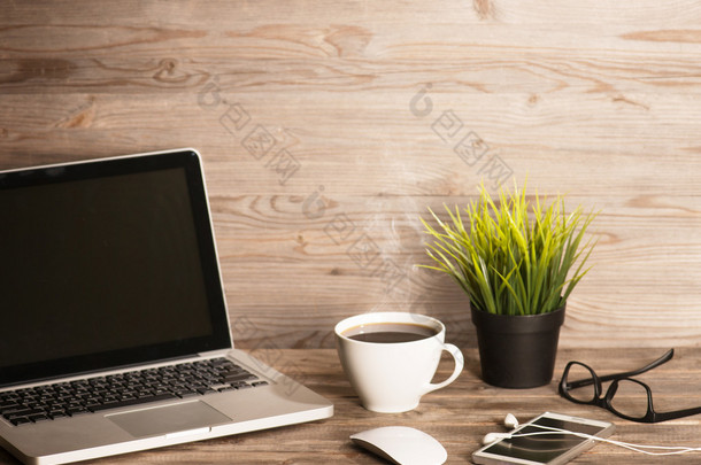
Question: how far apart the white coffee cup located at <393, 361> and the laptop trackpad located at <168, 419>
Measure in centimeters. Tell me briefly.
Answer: Roughly 20.1 centimeters.

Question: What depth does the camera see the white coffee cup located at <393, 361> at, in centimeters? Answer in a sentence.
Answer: Its depth is about 110.4 centimeters.

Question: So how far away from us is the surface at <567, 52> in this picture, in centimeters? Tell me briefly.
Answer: Somewhere near 125.7 centimeters.

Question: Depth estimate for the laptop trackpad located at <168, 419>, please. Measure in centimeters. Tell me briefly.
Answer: Looks like 108.0 centimeters.

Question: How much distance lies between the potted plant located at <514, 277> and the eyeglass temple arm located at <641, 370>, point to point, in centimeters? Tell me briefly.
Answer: Approximately 16.3 centimeters.

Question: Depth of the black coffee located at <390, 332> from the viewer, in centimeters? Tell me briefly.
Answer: Maybe 117.0 centimeters.

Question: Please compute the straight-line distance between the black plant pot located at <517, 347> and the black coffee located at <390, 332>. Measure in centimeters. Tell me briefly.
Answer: Close to 12.0 centimeters.

